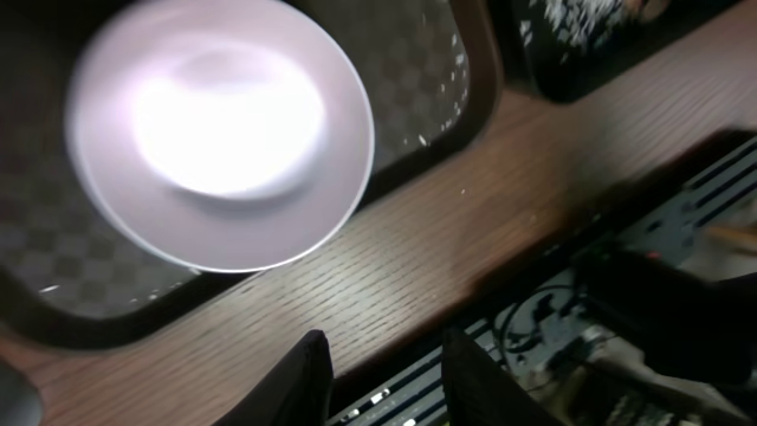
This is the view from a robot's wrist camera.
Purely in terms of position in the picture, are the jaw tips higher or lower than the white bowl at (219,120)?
Lower.

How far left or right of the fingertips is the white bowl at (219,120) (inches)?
Left: 3.1 inches.

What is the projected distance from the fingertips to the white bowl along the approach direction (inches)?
4.7 inches.

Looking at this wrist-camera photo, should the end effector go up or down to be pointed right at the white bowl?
Up.

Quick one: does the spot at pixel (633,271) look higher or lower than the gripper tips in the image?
Higher.

